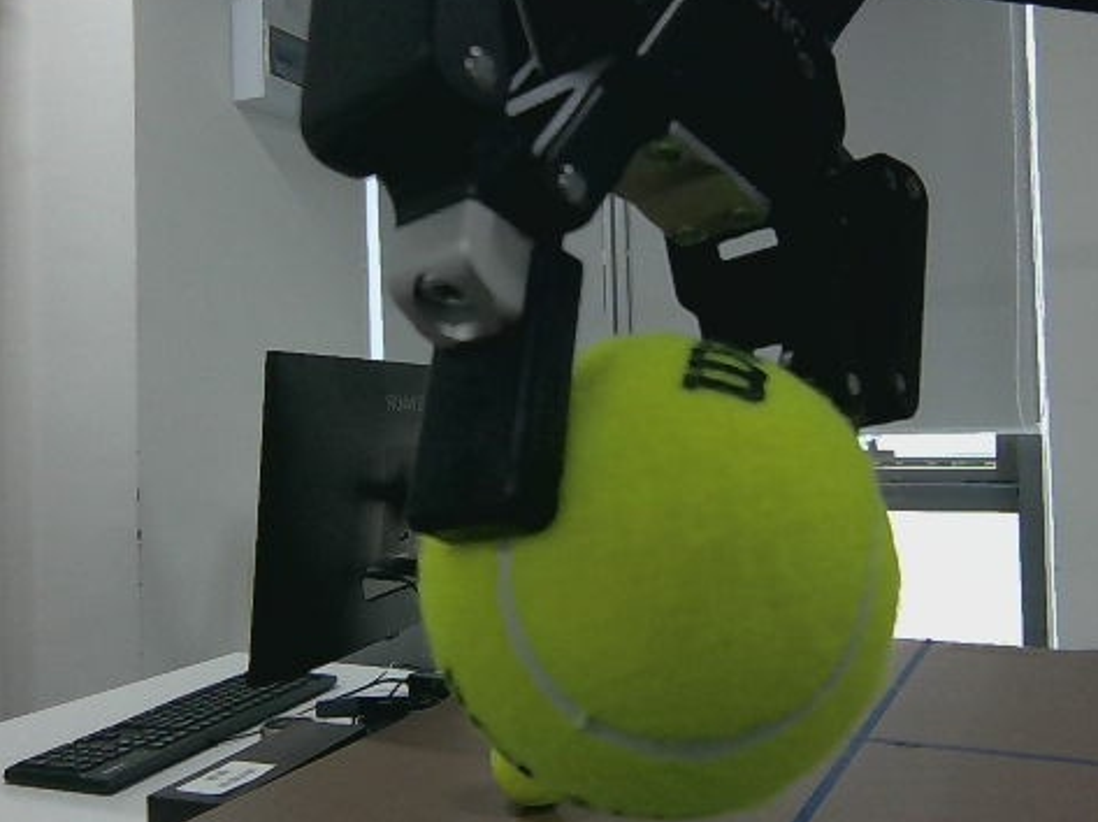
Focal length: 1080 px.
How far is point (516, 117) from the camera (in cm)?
14.4
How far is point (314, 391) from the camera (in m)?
1.077
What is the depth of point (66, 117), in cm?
238.5
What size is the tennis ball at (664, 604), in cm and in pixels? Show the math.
Real span ≈ 6.4 cm
Edges: (523, 767), (834, 410)
Span in the image = √((834 - 523)² + (767 - 410)²) = 473 px
